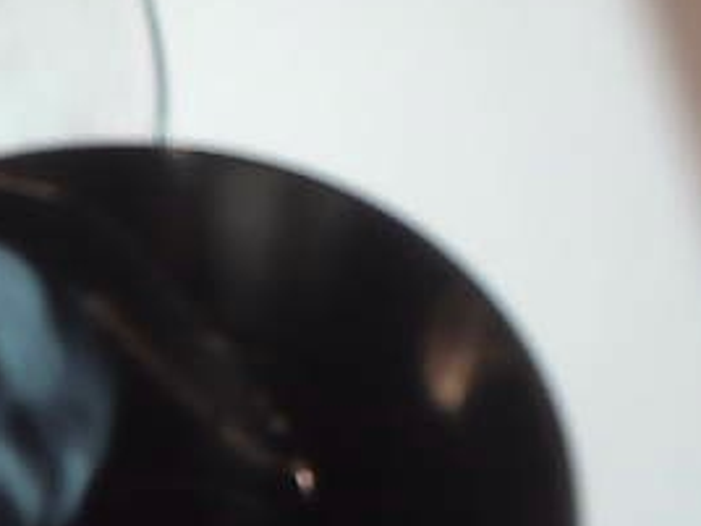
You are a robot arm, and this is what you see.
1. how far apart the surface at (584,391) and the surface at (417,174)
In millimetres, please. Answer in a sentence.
Between the surface at (584,391) and the surface at (417,174), the distance is 101 millimetres.
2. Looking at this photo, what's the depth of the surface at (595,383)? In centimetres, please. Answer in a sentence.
From the lens, the surface at (595,383) is about 43.1 centimetres away.
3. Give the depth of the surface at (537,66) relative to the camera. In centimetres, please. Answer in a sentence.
Seen from the camera, the surface at (537,66) lies at a depth of 44.7 centimetres.
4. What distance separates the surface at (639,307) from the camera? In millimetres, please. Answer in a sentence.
The estimated depth of the surface at (639,307) from the camera is 456 millimetres.
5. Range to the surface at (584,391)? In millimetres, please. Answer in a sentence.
Measured from the camera, the surface at (584,391) is 426 millimetres away.
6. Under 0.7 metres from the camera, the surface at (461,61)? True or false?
True.
